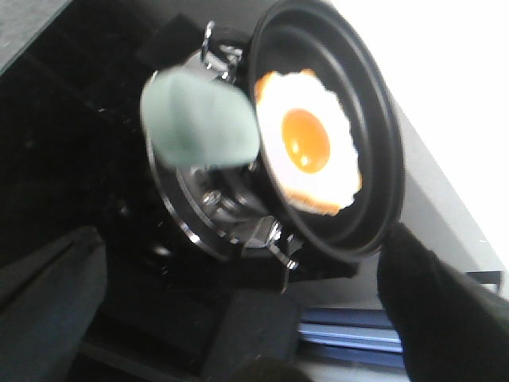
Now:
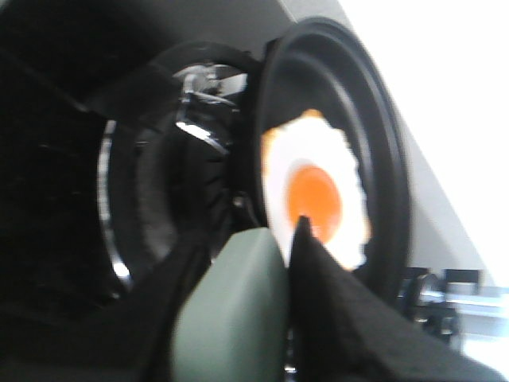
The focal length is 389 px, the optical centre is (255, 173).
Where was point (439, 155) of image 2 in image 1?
[449, 160]
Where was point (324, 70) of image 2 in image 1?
[317, 39]
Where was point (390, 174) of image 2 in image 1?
[380, 130]
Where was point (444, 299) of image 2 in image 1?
hidden
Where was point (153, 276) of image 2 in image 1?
on the gripper
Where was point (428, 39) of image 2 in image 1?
[423, 42]
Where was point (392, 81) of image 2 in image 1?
[395, 86]
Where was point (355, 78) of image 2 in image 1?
[344, 46]
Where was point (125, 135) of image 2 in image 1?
hidden
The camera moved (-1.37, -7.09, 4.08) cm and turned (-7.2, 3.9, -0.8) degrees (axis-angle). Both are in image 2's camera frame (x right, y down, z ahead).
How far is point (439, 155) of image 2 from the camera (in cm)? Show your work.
Match in image 1: (449, 160)
Lens distortion: small
Corrected for the turn = (449, 160) rotated by (7.2, -3.9, 0.8) degrees = (419, 114)
Shift in y = 114 − 155 = -41 px
Pixels from centre = 114 − 173 = -59 px
Depth = (focal length × move down − pixels from centre × move ahead) ÷ shift = (389 × (-7.09) − (-59) × 4.08) ÷ (-41) = (-2758.01 − (-240.72)) ÷ (-41) = -2517.29 ÷ (-41) = 61.4 cm
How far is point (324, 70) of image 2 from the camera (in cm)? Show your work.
Match in image 1: (317, 39)
Lens distortion: small
Corrected for the turn = (317, 39) rotated by (7.2, -3.9, 0.8) degrees = (295, -16)
Shift in y = -16 − 70 = -86 px
Pixels from centre = -16 − 173 = -189 px
Depth = (focal length × move down − pixels from centre × move ahead) ÷ shift = (389 × (-7.09) − (-189) × 4.08) ÷ (-86) = (-2758.01 − (-771.12)) ÷ (-86) = -1986.89 ÷ (-86) = 23.1 cm
